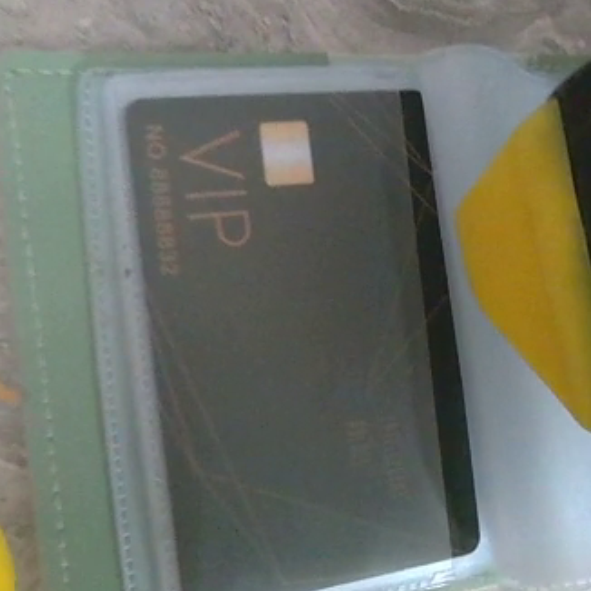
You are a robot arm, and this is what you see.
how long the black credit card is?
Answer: 9 cm
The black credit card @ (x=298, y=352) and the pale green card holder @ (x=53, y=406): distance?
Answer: 4 cm
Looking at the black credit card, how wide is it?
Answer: 5 cm
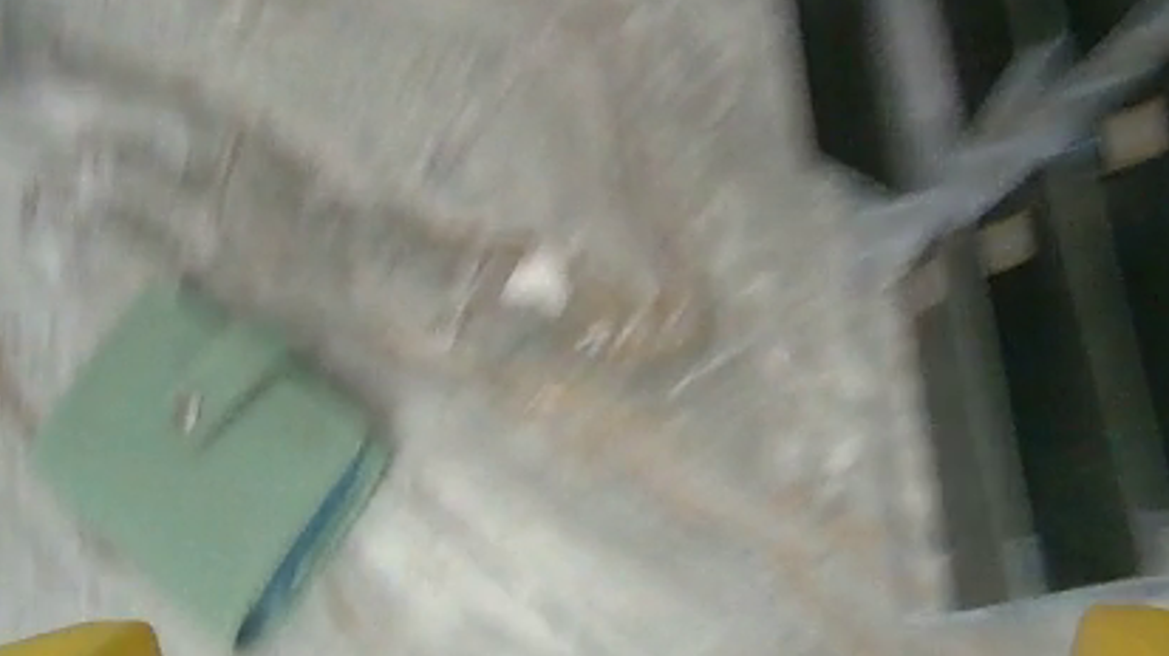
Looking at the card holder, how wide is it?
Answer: 8 cm
